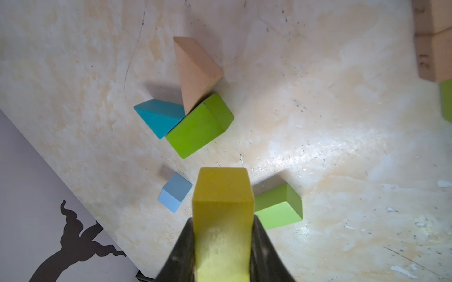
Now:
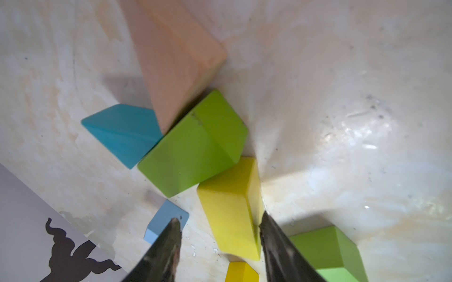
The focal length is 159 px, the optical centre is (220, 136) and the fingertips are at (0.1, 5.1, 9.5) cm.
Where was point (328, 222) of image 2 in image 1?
[283, 181]
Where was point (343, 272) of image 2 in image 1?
[286, 204]
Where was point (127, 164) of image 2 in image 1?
[158, 135]
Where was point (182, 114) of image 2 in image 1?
[197, 103]
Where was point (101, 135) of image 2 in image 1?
[145, 115]
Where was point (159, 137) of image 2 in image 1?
[183, 116]
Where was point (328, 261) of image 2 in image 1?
[279, 200]
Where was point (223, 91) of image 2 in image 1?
[220, 93]
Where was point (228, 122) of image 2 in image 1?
[222, 111]
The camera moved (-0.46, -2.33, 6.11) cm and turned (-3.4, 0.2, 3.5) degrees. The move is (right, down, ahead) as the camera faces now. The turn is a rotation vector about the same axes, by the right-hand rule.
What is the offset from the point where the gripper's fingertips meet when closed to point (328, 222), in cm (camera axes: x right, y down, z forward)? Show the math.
In image 1: (283, 181)
Lens distortion: small
With the camera's turn undone = (283, 181) rotated by (3.4, -0.2, -3.5) degrees = (284, 167)
Parallax in y = 167 - 222 = -55 px
Pixels from centre = 167 - 136 = 31 px
Depth = (focal length * move down - pixels from centre * move ahead) / parallax = (159 * (-2.33) - 31 * 6.11) / (-55) = (-370.47 - 189.41) / (-55) = -559.88 / (-55) = 10.2 cm
Right of the camera: about 6.9 cm
Down from the camera: about 5.2 cm
From the fingertips = (right, down, depth) - fingertips = (6.9, 5.2, 10.2) - (0.1, 5.1, 9.5) = (6.8, 0.1, 0.7) cm
Between the fingers? no
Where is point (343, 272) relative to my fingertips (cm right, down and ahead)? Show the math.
In image 1: (286, 204)
Lens distortion: small
With the camera's turn undone = (286, 204) rotated by (3.4, -0.2, -3.5) degrees = (288, 189)
Parallax in y = 189 - 272 = -83 px
Pixels from centre = 189 - 136 = 53 px
Depth = (focal length * move down - pixels from centre * move ahead) / parallax = (159 * (-2.33) - 53 * 6.11) / (-83) = (-370.47 - 323.83) / (-83) = -694.3 / (-83) = 8.4 cm
Right of the camera: about 6.5 cm
Down from the camera: about 6.7 cm
From the fingertips = (right, down, depth) - fingertips = (6.5, 6.7, 8.4) - (0.1, 5.1, 9.5) = (6.4, 1.6, -1.1) cm
Between the fingers? no
